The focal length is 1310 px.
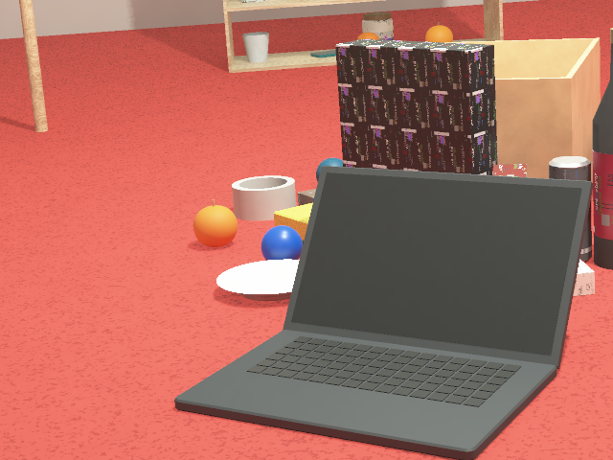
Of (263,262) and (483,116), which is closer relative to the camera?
(483,116)

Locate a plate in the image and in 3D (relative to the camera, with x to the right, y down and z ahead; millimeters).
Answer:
(261,280), at (-58, 66, 1715)

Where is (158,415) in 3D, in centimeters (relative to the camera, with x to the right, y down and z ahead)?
(-14.8, 18.5, 131.3)

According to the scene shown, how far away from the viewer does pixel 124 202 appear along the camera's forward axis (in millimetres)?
2206

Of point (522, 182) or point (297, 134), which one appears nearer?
point (522, 182)

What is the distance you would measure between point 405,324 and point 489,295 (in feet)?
0.33

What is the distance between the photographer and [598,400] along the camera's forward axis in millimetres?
1275

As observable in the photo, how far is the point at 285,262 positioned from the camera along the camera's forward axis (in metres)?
1.74

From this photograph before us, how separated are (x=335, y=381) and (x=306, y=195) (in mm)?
740

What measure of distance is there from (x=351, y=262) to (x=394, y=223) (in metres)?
0.07

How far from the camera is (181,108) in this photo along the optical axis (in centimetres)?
308.1

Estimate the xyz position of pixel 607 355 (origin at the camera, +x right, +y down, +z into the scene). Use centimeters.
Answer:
(31.8, 13.2, 138.8)

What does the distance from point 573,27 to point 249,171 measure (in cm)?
196.7

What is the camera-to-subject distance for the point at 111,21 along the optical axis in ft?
15.88

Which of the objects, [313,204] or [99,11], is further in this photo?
[99,11]

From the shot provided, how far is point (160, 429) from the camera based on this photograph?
127.9 centimetres

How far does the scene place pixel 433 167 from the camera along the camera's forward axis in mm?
1659

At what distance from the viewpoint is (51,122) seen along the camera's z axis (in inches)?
119.14
